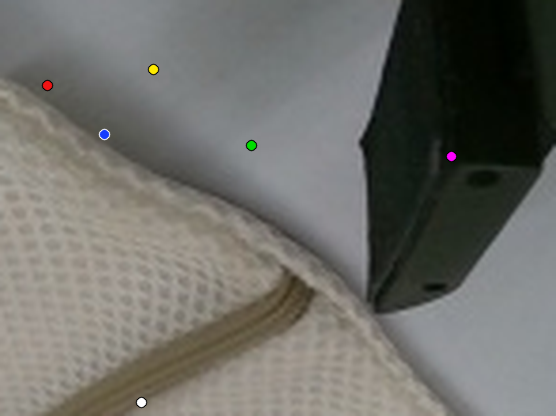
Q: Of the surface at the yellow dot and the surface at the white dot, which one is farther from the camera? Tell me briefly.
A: I'd go with the surface at the white dot.
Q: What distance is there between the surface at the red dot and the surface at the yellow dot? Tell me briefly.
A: My estimate is 1.9 cm.
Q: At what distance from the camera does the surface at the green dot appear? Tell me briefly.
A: 15.3 cm.
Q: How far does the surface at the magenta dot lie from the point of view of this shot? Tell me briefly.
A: Somewhere near 7.5 cm.
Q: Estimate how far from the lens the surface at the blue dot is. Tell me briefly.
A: Maybe 15.4 cm.
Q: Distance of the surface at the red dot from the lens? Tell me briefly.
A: Roughly 14.8 cm from the viewpoint.
